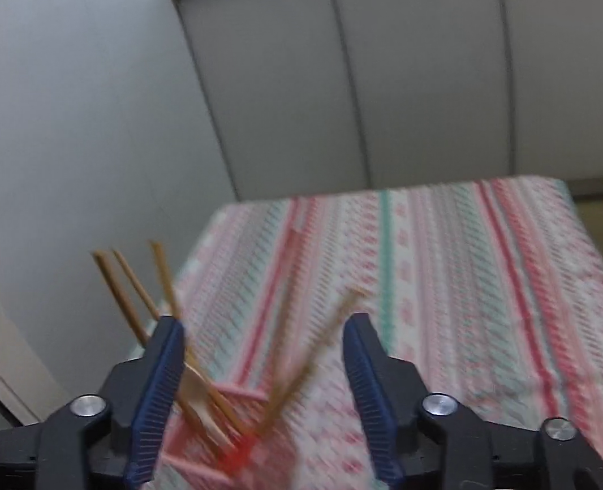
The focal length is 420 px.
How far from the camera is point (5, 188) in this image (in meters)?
0.485

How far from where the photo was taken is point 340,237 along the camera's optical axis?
60.3 cm

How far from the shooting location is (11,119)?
1.597ft

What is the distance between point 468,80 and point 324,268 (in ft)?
2.106

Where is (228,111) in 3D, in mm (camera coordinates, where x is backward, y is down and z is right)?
(-1055, -350, -188)

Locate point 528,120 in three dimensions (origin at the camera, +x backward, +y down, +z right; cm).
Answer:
(-90.5, -29.5, 56.8)

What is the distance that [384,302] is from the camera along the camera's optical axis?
480 millimetres

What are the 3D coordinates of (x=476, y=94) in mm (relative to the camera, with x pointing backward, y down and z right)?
(-900, -347, 423)

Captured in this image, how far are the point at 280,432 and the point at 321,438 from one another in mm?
76

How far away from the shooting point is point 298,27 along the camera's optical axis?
0.888m

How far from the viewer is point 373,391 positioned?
0.245ft

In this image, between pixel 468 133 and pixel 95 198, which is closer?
pixel 95 198

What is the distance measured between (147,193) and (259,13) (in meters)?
0.495

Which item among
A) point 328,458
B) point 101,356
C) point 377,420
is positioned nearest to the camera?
point 377,420

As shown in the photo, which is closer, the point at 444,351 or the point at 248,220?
the point at 444,351

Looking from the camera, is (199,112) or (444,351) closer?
(444,351)

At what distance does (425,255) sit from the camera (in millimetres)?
531

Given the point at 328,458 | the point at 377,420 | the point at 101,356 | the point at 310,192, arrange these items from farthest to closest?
the point at 310,192 → the point at 101,356 → the point at 328,458 → the point at 377,420

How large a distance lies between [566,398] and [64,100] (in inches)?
31.04

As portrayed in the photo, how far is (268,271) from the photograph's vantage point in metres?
0.572

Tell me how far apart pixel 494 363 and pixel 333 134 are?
2.561 feet

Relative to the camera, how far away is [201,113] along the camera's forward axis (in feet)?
3.337

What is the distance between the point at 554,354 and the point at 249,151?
0.927 m
